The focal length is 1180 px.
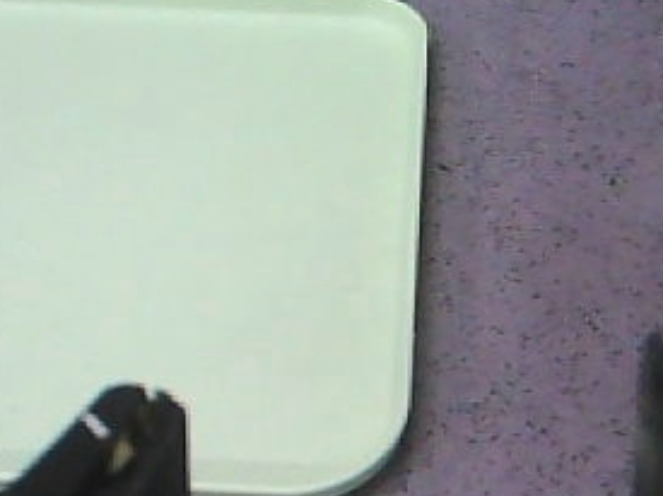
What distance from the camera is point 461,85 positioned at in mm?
491

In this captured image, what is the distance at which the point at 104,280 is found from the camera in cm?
41.1

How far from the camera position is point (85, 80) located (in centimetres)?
49.5

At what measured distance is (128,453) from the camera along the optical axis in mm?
99

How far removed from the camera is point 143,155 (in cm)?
45.8

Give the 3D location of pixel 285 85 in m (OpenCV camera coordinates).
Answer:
(-0.019, -0.068, 0.490)

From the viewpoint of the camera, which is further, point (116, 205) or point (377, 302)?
point (116, 205)

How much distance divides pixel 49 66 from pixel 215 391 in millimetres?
194

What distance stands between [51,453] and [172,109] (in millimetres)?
389

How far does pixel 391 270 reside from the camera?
0.410 metres

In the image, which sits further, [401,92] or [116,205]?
[401,92]

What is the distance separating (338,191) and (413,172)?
0.095ft

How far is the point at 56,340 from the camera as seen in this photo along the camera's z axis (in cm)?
39.2

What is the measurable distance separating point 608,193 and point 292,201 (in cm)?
11.8

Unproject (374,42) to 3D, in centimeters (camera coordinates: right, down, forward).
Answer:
(1.9, -9.0, 51.2)

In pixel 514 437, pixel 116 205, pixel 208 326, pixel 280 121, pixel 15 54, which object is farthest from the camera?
pixel 15 54

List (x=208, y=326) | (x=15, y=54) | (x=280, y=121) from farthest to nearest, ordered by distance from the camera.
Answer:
1. (x=15, y=54)
2. (x=280, y=121)
3. (x=208, y=326)

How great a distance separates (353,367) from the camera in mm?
379

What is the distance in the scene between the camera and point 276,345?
38.8 centimetres

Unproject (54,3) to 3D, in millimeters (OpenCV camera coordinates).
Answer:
(-126, -111, 536)

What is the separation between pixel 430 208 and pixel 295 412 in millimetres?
105

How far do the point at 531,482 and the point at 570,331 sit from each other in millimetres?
61

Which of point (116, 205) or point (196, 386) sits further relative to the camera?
point (116, 205)
